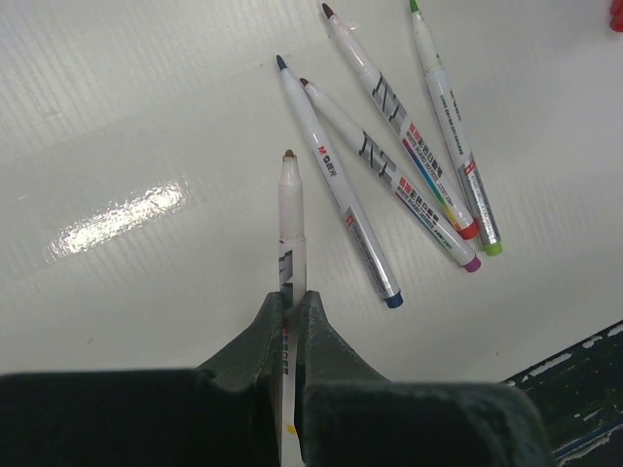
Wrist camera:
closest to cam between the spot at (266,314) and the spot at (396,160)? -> the spot at (266,314)
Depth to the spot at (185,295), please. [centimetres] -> roughly 18.4 cm
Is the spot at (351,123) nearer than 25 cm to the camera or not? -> yep
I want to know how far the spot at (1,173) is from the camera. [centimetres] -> roughly 16.2 cm
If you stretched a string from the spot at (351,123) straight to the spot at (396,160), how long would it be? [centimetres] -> roughly 3.0 cm
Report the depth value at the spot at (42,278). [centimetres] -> roughly 17.1 cm
